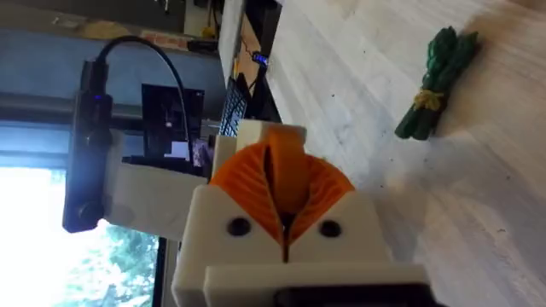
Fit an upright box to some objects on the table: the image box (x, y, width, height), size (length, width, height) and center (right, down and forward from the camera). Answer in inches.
green asparagus bundle: [395, 27, 84, 114], [3.8, 0.8, 1.0], [5.6, -2.2, 10.5] in

